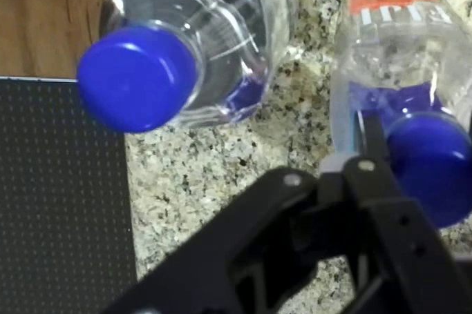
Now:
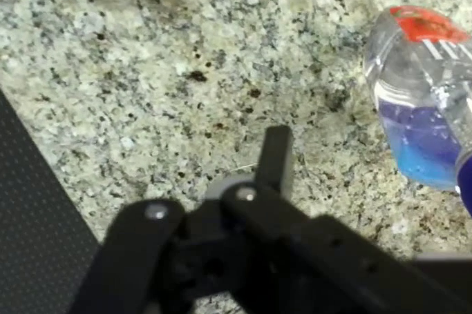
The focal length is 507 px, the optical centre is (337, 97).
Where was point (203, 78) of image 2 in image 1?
hidden
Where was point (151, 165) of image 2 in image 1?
hidden
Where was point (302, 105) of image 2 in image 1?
hidden
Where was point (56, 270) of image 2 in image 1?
[18, 289]
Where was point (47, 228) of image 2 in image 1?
[29, 244]
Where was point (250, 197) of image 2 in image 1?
on the gripper
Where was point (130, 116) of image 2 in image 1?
hidden
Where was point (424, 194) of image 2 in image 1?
out of view
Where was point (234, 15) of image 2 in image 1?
hidden
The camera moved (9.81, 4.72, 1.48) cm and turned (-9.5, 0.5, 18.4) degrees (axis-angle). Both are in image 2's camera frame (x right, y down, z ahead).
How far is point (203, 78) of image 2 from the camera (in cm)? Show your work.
Same point in image 1: hidden, so can't triangulate
Depth ≈ 36.0 cm
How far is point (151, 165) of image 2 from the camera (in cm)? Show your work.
Same point in image 1: hidden, so can't triangulate
Depth ≈ 38.7 cm
